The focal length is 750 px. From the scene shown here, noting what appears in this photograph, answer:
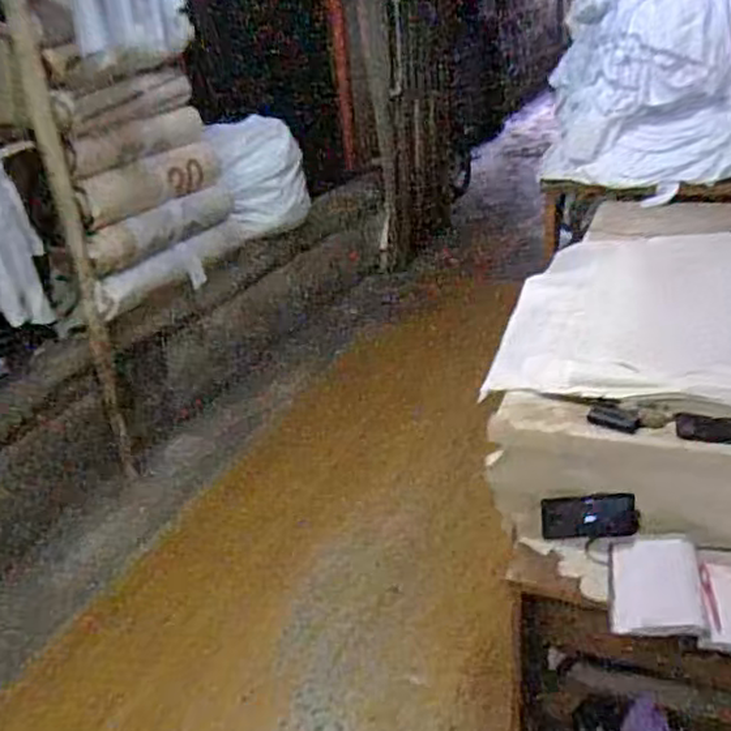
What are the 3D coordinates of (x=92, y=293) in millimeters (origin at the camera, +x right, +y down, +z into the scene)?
(-815, -216, 2245)

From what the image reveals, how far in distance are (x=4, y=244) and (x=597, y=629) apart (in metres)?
1.619

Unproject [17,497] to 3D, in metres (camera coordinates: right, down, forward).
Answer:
(-1.004, 0.382, 2.175)

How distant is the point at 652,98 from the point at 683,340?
1142mm

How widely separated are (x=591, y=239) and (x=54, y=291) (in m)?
1.573

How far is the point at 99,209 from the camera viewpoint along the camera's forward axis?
2.195 metres

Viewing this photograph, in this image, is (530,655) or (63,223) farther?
(63,223)

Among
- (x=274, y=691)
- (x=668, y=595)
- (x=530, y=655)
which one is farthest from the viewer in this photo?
(x=274, y=691)

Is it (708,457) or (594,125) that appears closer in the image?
(708,457)

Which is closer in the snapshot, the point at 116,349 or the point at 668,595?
the point at 668,595

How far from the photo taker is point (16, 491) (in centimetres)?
216.1

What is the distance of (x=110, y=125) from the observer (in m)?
2.229

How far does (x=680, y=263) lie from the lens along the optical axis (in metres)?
1.823

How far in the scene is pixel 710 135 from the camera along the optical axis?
2.309m

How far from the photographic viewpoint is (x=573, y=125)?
257.8 cm

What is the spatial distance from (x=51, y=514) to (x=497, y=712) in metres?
1.438

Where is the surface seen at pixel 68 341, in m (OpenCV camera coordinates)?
(-0.901, -0.073, 2.286)

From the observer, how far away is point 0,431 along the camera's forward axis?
6.933ft

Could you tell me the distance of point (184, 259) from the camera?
266.0 centimetres

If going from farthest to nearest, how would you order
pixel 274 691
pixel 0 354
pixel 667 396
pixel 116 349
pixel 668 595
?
pixel 116 349 → pixel 0 354 → pixel 274 691 → pixel 667 396 → pixel 668 595

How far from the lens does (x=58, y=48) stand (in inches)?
79.22

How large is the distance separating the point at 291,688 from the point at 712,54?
2.094 m

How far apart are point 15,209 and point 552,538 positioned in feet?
4.942
